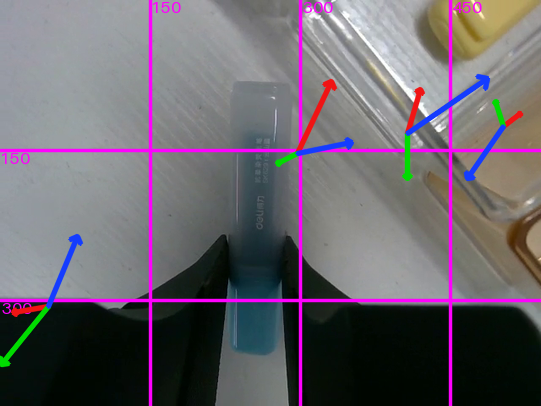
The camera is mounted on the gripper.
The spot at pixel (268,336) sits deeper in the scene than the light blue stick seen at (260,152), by 2.1 cm.
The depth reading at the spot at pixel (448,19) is 11.2 cm.
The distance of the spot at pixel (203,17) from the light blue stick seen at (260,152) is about 5.7 cm.
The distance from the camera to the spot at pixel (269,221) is 12.7 cm.
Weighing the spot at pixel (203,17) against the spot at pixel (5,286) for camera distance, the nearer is the spot at pixel (203,17).
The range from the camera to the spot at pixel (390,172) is 13.8 cm.
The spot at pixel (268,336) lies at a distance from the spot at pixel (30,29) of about 15.7 cm.
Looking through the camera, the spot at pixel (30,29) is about 12.9 cm away.
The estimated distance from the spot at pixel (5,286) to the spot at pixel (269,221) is 14.5 cm.
